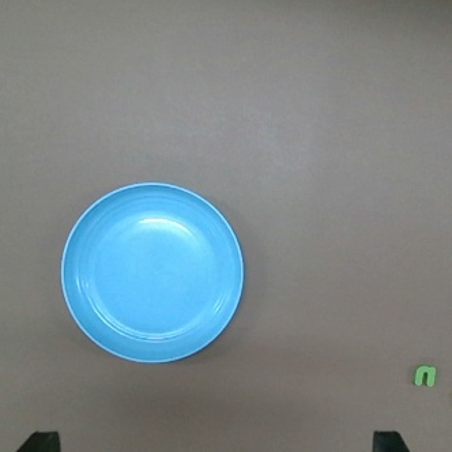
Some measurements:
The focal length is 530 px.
(1) The blue plate @ (153, 274) is how far from the camera in metres?
Solution: 0.596m.
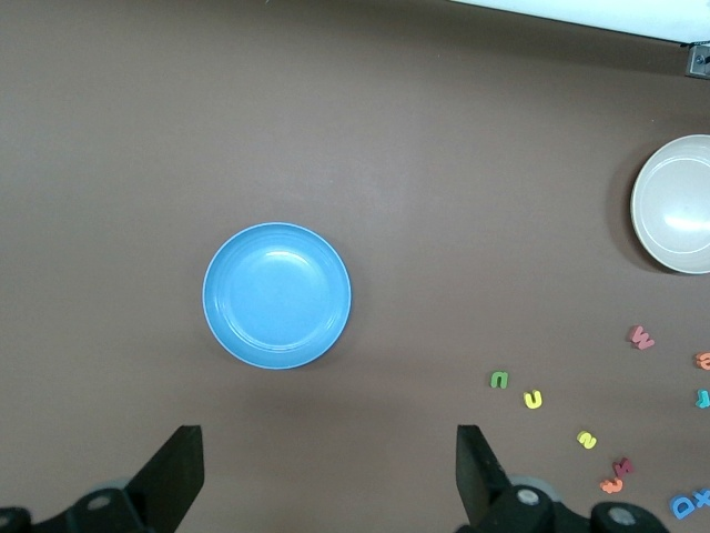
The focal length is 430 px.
(2) The blue plate @ (277, 282) is how far from the camera in metres?
Solution: 0.596m.
